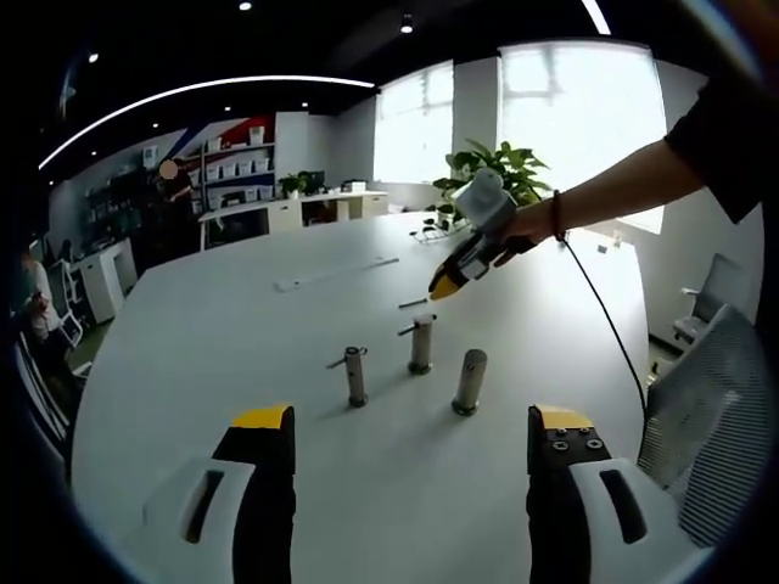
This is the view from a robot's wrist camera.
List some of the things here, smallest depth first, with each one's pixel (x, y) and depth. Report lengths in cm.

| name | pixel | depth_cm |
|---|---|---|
| metal cylinder | [465, 403] | 21.6 |
| metal cylinder | [358, 397] | 22.4 |
| metal cylinder | [419, 363] | 27.0 |
| green potted plant | [516, 167] | 74.2 |
| white cabinet | [286, 215] | 268.5 |
| green potted plant | [292, 185] | 301.5 |
| white storage bin | [228, 170] | 373.2 |
| white storage bin | [256, 134] | 387.7 |
| white storage bin | [261, 164] | 420.0 |
| white storage bin | [265, 192] | 443.1 |

